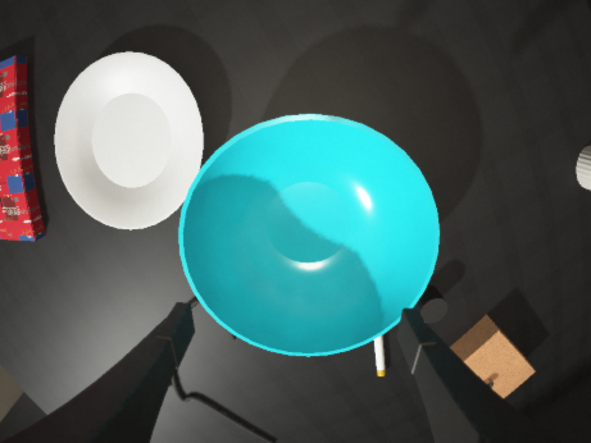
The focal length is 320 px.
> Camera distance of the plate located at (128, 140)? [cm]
22.9 centimeters.
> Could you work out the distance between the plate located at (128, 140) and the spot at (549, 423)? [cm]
70.3 centimeters.
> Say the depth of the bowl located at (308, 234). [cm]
25.2 centimeters.
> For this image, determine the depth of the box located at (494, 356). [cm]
26.4 centimeters.
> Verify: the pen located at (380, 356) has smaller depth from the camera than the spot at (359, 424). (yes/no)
Yes.
